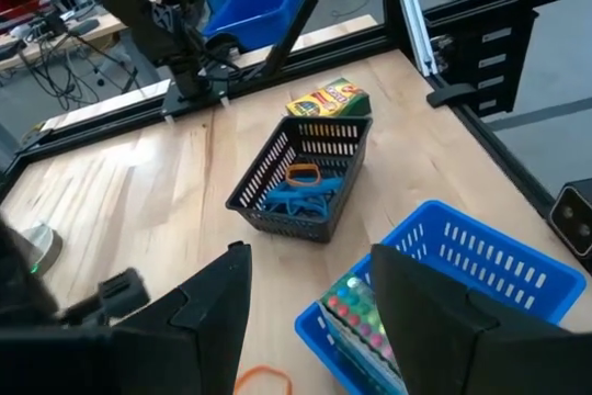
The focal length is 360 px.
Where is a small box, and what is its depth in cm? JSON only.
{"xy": [340, 99], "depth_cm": 48.5}
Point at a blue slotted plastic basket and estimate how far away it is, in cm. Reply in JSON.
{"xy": [440, 236], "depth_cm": 29.6}
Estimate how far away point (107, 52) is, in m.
3.406
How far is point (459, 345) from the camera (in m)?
0.062
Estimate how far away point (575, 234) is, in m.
0.272
